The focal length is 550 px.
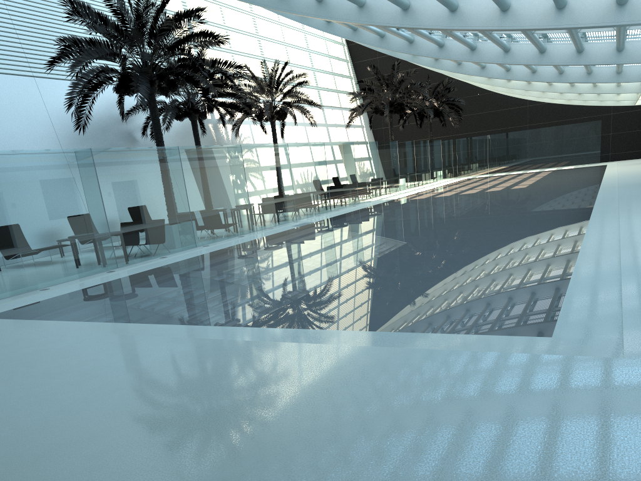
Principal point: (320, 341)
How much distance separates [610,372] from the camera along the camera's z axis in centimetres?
393

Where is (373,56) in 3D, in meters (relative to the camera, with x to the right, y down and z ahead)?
(3.97, -21.42, 40.98)

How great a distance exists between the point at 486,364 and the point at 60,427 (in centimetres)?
332

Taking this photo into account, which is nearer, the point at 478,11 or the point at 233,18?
the point at 478,11

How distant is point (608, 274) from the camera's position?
6.82 m

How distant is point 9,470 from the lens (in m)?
3.54

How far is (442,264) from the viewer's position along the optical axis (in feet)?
28.9

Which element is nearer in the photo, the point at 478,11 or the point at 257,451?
the point at 257,451

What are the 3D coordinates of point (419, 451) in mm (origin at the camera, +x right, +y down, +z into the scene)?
(573, 637, 3171)

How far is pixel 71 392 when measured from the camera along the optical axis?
191 inches

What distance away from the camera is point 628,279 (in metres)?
6.41

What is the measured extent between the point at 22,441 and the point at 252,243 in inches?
444

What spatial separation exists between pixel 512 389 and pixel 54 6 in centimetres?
2262

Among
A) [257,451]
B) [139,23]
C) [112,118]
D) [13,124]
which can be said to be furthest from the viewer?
[112,118]

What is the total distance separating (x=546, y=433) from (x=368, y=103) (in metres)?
29.2

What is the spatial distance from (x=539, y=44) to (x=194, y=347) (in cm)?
1313

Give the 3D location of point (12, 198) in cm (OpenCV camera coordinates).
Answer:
(-586, -272, 1036)

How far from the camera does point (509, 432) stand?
10.7ft

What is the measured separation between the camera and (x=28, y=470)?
351 cm

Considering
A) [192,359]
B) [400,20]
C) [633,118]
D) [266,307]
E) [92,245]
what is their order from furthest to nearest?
[633,118]
[92,245]
[400,20]
[266,307]
[192,359]

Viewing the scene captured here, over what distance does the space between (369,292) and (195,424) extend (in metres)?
4.11

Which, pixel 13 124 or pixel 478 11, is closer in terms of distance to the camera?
pixel 478 11

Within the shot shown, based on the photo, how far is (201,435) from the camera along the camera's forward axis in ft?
12.2
